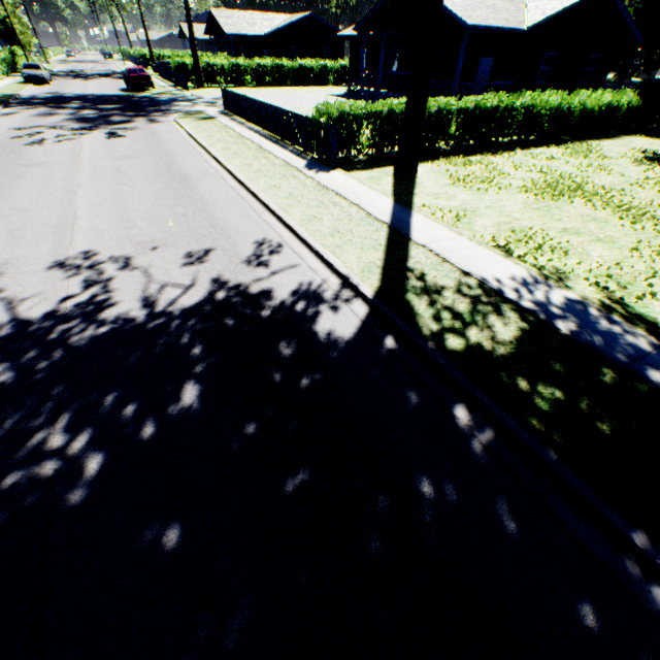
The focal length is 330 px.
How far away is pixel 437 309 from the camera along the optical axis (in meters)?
5.30

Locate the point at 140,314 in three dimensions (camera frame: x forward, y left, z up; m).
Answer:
(5.18, 2.97, 0.25)

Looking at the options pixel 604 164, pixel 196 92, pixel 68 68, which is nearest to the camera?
pixel 604 164

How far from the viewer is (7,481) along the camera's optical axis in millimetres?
3160

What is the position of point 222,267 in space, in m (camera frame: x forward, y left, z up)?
(6.36, 2.08, 1.20)

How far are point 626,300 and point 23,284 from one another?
10.6m

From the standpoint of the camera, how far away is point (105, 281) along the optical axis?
5867 millimetres

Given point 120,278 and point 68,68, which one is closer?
point 120,278

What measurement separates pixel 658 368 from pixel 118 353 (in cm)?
730

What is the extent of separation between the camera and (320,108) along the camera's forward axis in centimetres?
1142

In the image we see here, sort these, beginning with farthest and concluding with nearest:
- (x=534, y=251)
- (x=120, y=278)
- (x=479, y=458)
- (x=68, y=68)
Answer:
(x=68, y=68) → (x=534, y=251) → (x=120, y=278) → (x=479, y=458)

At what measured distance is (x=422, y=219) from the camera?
8.23 metres

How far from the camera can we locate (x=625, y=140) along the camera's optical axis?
17656 mm

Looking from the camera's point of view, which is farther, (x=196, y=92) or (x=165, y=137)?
(x=196, y=92)

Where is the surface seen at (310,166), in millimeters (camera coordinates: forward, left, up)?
(11695, 676, 5793)

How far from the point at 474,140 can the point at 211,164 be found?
1211 centimetres

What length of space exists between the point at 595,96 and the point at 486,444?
23977 millimetres

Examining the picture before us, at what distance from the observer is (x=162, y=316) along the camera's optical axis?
16.9 ft

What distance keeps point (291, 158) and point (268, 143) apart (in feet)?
8.79

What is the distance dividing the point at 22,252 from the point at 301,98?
29595mm

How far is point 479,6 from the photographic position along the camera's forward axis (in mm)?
18750

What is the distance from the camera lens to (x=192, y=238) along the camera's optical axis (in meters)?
7.27

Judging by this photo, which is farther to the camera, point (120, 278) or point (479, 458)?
point (120, 278)
